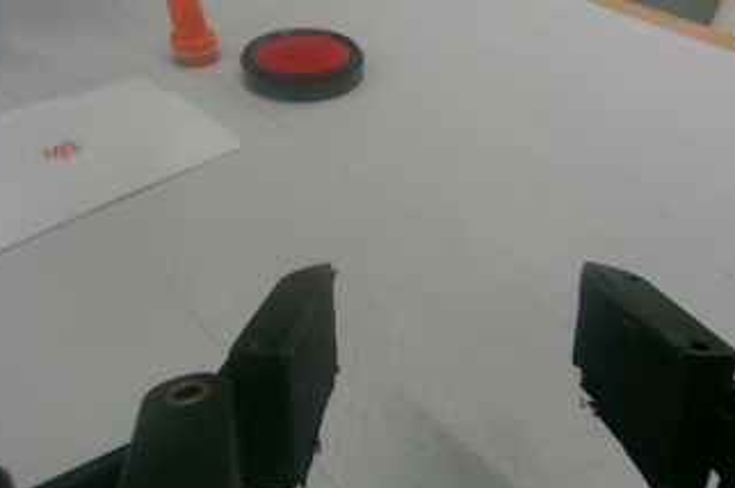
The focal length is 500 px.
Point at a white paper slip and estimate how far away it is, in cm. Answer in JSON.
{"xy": [42, 163], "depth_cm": 21.9}
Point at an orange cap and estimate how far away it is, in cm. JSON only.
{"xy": [192, 37], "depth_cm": 28.3}
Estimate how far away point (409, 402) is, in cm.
15.0
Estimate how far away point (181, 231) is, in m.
0.195
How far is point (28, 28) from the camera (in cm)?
31.1
